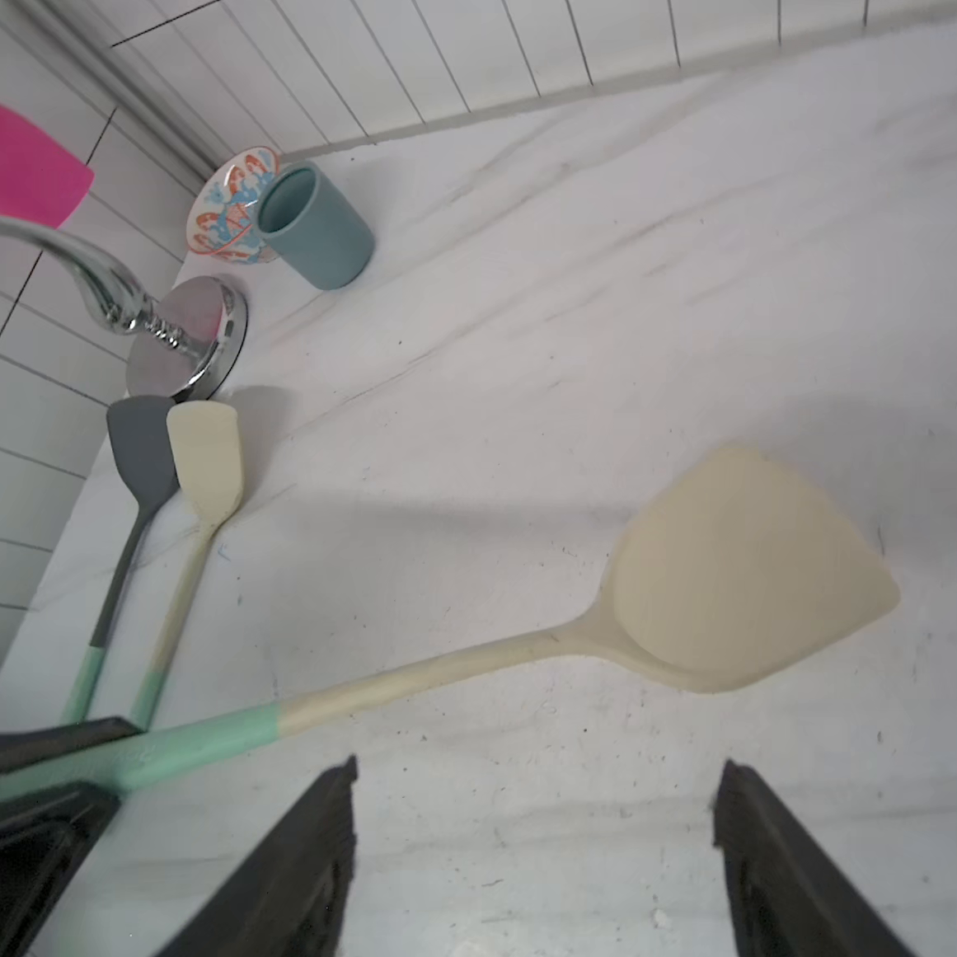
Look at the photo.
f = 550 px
The side-to-side move that centers the gripper on the mint green handle at (151, 757) is 13.0 cm to the left.
Ignoring sideways offset, the mint green handle at (151, 757) is ahead of the fingertips along the approach axis by 6.3 cm.
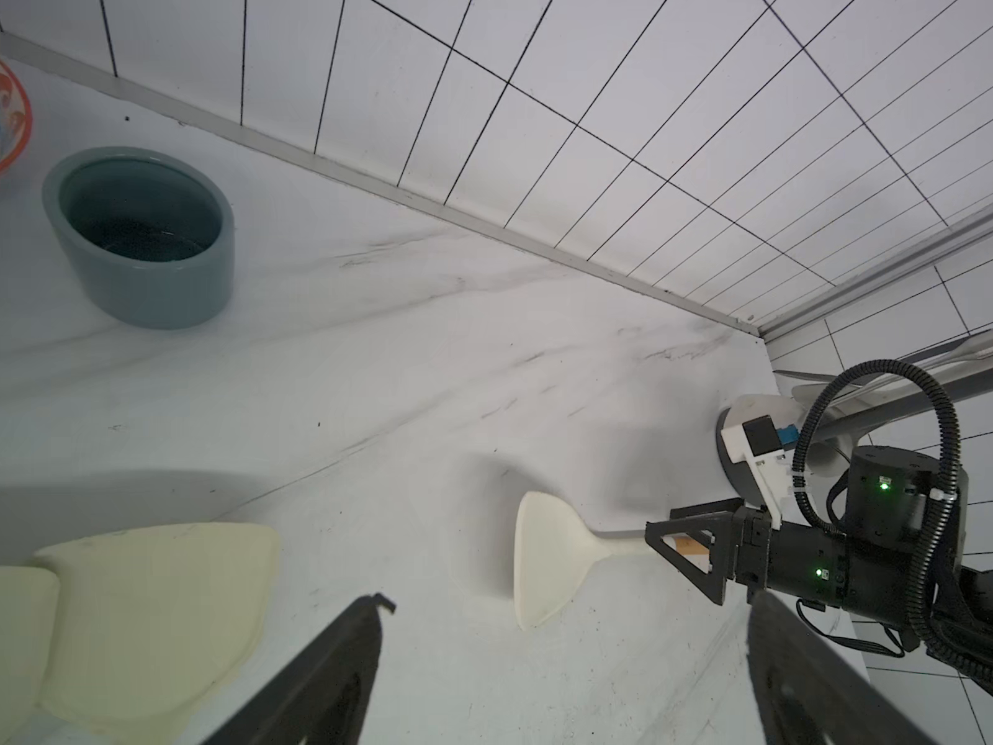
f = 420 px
The side-to-side move that centers the gripper on the teal cup at (140, 218) is 26.0 cm to the left.
Ignoring sideways offset, the teal cup at (140, 218) is ahead of the fingertips along the approach axis by 21.7 cm.
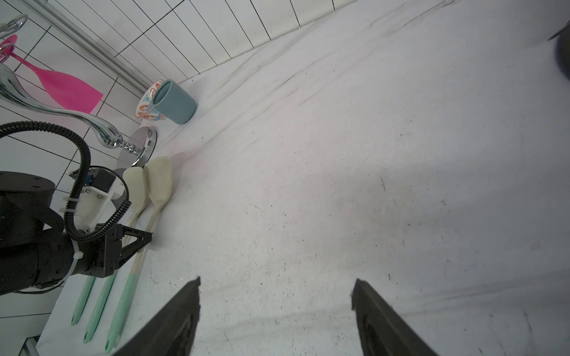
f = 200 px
The side-to-side move that centers the gripper on the mint-handled utensil at (157, 168) is 24.8 cm to the left.
Ignoring sideways offset, the mint-handled utensil at (157, 168) is ahead of the fingertips along the approach axis by 30.9 cm.
